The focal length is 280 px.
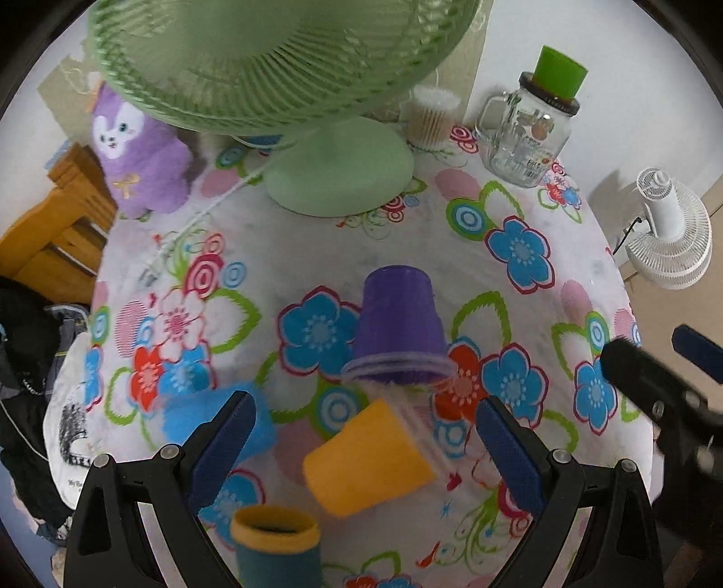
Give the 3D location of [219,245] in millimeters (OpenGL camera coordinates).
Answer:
(-153, 74, -260)

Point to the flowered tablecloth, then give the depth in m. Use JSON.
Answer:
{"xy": [519, 253], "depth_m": 0.258}

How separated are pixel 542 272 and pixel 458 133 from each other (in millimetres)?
236

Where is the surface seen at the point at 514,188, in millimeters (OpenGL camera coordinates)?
(192, 160, -290)

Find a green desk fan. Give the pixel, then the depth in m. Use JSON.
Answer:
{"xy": [288, 82], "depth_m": 0.101}

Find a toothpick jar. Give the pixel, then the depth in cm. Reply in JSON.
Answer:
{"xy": [431, 118], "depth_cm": 25.8}

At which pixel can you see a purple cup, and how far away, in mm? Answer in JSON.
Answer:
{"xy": [397, 326], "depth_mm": 168}

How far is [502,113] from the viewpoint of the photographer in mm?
236

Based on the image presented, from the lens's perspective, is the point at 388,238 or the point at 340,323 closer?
the point at 340,323

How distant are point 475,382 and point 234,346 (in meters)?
0.21

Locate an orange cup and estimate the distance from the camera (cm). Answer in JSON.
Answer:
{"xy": [370, 457], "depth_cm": 14.6}

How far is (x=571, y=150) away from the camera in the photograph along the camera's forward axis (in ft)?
1.22

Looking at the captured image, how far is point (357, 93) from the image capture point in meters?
0.12

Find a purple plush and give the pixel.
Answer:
[135,154]

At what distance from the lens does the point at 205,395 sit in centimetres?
16.7

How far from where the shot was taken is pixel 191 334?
23.0cm

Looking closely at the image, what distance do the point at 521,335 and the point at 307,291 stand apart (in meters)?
0.20

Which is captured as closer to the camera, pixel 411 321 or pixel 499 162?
pixel 411 321

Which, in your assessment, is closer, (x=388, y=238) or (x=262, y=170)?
(x=388, y=238)

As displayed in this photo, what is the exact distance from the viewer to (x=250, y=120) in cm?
12.9

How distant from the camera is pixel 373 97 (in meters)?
0.14

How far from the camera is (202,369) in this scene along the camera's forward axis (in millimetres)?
220

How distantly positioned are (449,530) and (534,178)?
38.9 cm
